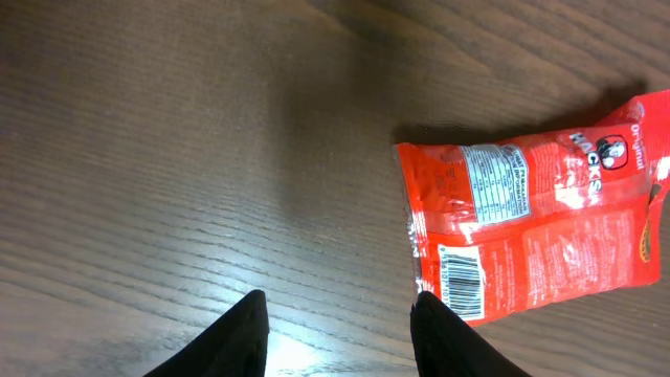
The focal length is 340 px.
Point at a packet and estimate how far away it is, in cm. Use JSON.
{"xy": [536, 205], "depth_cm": 17.6}
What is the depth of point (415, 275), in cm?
19.8
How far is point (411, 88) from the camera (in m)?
0.194
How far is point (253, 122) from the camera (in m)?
0.185
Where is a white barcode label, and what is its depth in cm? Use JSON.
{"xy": [462, 272], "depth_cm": 17.7}
